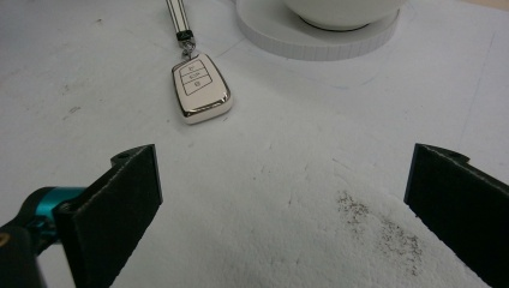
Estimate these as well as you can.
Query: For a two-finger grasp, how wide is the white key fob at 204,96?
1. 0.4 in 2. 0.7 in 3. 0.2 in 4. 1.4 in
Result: 4
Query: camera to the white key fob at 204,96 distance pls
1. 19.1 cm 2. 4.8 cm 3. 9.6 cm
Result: 1
